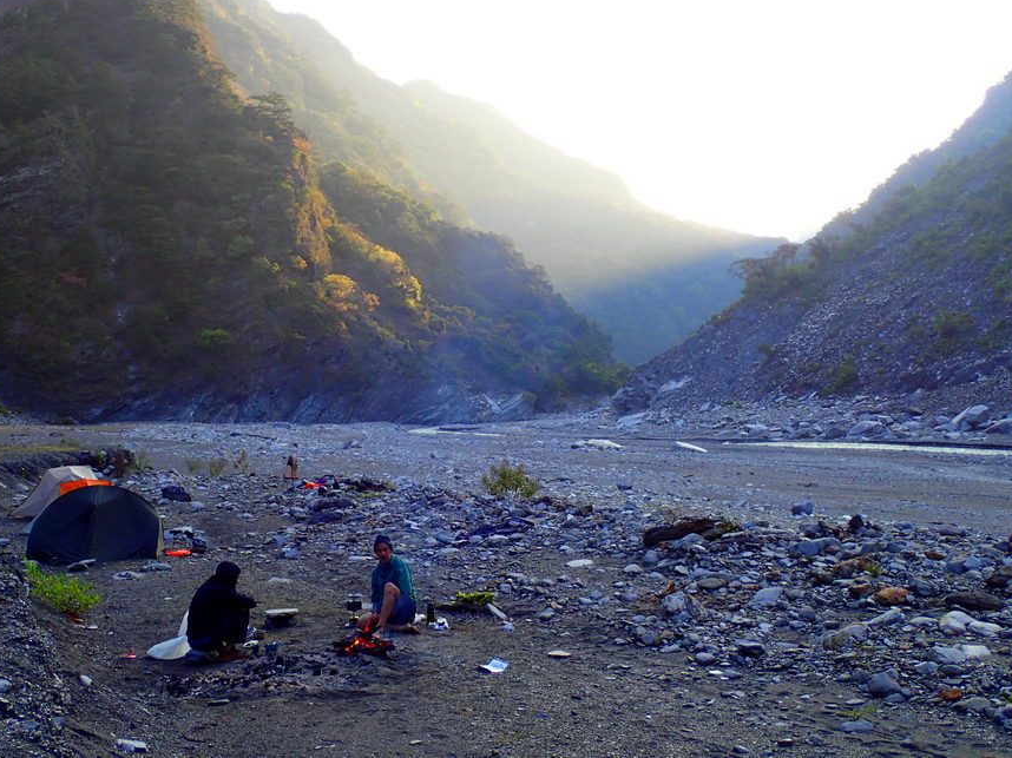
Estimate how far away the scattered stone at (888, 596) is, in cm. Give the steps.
Edges: (872, 598), (909, 594)
True size ≈ 33.4 cm
Size in pixels = √((909 − 872)² + (598 − 594)²) = 37 px
Focal length ≈ 760 px
Distance from the camera = focal length × true size ÷ size in pixels = 760 × 33.4 ÷ 37 = 686.1 cm
